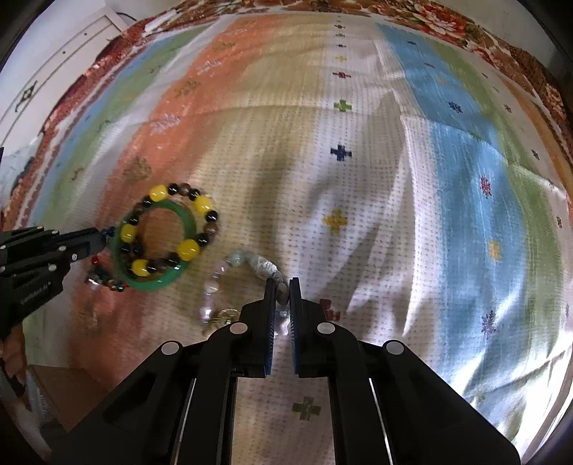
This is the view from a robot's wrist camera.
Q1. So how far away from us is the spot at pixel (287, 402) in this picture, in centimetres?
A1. 9.9

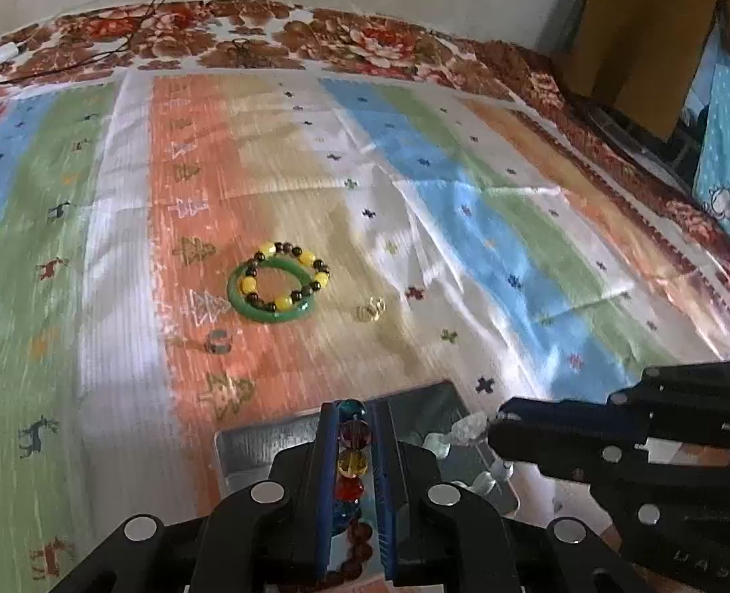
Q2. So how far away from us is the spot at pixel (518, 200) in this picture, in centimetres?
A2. 58.4

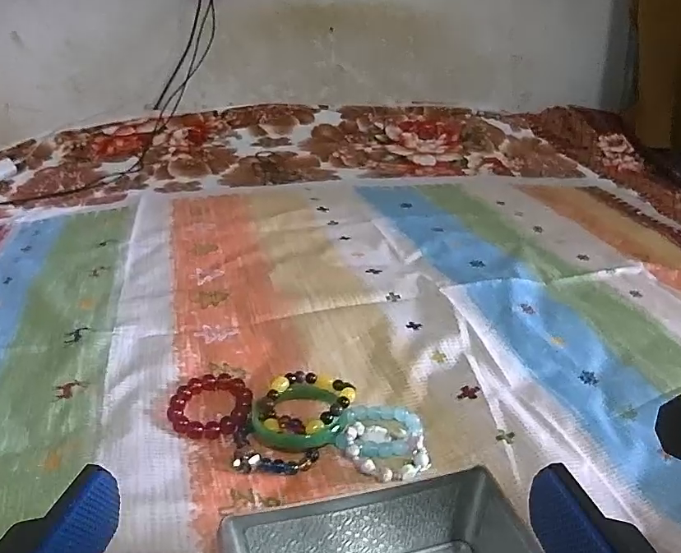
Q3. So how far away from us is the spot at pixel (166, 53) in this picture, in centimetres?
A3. 104.9

